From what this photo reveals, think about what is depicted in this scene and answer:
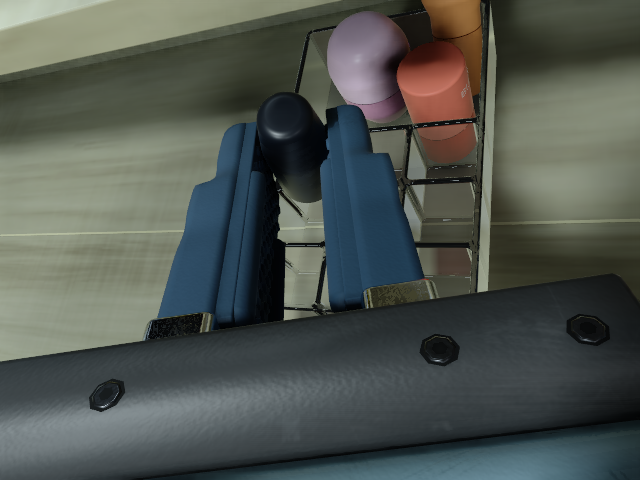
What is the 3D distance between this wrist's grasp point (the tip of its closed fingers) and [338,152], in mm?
32

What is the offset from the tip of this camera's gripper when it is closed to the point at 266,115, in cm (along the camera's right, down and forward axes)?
(-0.7, -0.5, -2.9)

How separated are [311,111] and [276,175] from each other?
0.089ft

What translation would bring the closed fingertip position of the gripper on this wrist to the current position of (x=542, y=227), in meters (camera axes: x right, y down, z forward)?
(0.098, 0.020, 0.057)

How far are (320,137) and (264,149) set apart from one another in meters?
0.015

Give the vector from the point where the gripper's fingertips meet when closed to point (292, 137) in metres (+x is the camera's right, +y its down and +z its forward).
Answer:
(-0.001, 0.001, -0.030)

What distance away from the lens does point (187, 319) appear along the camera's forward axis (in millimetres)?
85

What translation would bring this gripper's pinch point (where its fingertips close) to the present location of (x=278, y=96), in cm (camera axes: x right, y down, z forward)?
(-0.4, -1.0, -2.8)

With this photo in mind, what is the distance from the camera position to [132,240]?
296 millimetres

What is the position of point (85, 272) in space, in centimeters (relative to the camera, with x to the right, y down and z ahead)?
(-14.1, 2.0, 30.0)

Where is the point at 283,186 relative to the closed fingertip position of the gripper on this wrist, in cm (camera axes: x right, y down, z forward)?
(-0.5, 0.9, 0.2)

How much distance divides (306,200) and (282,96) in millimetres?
44

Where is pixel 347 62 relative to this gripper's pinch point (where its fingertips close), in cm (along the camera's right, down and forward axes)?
(1.8, -5.1, 6.5)

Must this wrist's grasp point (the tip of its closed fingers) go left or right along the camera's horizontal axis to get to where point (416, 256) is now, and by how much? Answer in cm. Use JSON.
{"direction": "right", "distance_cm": 2.3}

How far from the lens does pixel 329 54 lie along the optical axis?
0.732ft

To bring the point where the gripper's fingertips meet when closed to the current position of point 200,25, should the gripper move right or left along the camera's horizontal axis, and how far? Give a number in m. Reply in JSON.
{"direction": "left", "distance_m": 0.026}

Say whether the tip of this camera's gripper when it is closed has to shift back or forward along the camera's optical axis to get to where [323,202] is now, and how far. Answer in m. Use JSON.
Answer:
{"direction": "back", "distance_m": 0.041}

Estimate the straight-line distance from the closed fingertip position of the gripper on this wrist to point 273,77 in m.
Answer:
0.172

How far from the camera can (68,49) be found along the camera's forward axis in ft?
0.490

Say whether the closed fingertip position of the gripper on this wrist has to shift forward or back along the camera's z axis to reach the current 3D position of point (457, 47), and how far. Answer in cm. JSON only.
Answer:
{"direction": "forward", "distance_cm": 4.5}
